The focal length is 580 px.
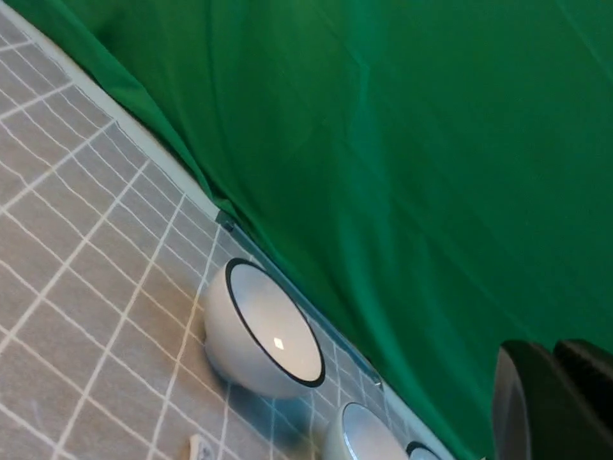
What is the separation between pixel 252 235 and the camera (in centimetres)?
65.7

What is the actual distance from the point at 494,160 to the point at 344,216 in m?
0.17

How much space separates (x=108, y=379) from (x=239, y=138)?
352 mm

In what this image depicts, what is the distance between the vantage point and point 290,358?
1.492ft

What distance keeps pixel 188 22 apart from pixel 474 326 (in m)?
0.48

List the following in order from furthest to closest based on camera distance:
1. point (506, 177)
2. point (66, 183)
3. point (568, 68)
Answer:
point (506, 177) > point (568, 68) > point (66, 183)

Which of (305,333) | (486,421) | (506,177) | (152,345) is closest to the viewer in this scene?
(152,345)

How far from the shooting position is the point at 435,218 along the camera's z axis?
65.8cm

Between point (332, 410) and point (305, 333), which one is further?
point (332, 410)

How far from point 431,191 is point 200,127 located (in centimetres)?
26.3

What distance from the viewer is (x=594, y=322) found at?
0.70 meters

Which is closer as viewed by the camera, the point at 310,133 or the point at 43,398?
the point at 43,398

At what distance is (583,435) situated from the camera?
83 mm

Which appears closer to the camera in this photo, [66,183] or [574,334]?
[66,183]

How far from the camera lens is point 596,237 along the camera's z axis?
25.77 inches

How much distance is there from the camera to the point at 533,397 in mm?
93

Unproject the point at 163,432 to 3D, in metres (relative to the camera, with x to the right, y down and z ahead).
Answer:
(-0.082, 0.116, 0.333)

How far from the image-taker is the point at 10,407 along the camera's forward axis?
263 mm

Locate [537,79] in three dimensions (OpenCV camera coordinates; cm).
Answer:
(23.7, -15.4, 58.9)

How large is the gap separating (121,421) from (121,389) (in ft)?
0.07

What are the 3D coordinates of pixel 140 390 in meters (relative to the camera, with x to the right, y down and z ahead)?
(-0.097, 0.094, 0.342)

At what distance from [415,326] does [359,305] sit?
0.08m

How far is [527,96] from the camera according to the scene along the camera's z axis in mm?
596
